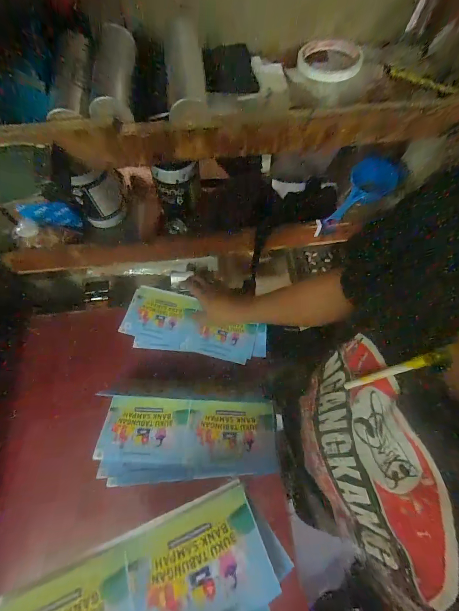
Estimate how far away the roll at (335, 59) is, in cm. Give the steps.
Edge pixels: (296, 61), (363, 61)
True span ≈ 9.9 cm
Apparent span = 363 - 296 = 67 px
Focal length ≈ 280 px
Depth = focal length × true span / apparent span = 280 × 9.9 / 67 = 41.4 cm
